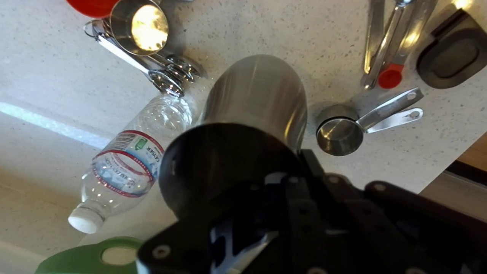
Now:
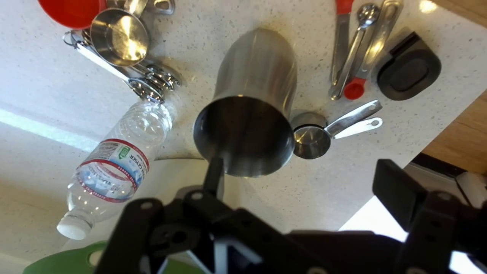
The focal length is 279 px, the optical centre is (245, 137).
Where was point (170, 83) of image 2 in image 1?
[190, 74]
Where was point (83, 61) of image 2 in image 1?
[104, 54]
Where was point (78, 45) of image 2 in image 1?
[99, 36]
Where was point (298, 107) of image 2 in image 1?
[327, 98]
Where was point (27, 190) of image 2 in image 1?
[51, 189]
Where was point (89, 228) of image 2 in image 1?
[102, 222]
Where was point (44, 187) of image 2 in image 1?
[67, 185]
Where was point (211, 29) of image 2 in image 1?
[233, 16]
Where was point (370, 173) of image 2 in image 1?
[406, 174]
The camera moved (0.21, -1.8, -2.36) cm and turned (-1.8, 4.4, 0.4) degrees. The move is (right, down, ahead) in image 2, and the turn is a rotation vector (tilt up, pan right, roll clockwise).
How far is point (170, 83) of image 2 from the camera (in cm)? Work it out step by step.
Same point in image 1: (190, 74)
Lens distortion: small
Without the rotation = (190, 74) rotated by (1.8, -4.4, -0.4) degrees = (166, 64)
Parallax in y = 64 − 83 = -19 px
Pixels from centre = 64 − 137 = -73 px
Depth = (focal length × move down − pixels from centre × move ahead) / parallax = (279 × (-1.8) − (-73) × (-2.36)) / (-19) = (-502.2 − 172.28) / (-19) = -674.48 / (-19) = 35.5 cm
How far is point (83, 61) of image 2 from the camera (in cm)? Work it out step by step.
Same point in image 1: (104, 54)
Lens distortion: small
Without the rotation = (104, 54) rotated by (1.8, -4.4, -0.4) degrees = (74, 42)
Parallax in y = 42 − 61 = -19 px
Pixels from centre = 42 − 137 = -95 px
Depth = (focal length × move down − pixels from centre × move ahead) / parallax = (279 × (-1.8) − (-95) × (-2.36)) / (-19) = (-502.2 − 224.2) / (-19) = -726.4 / (-19) = 38.2 cm
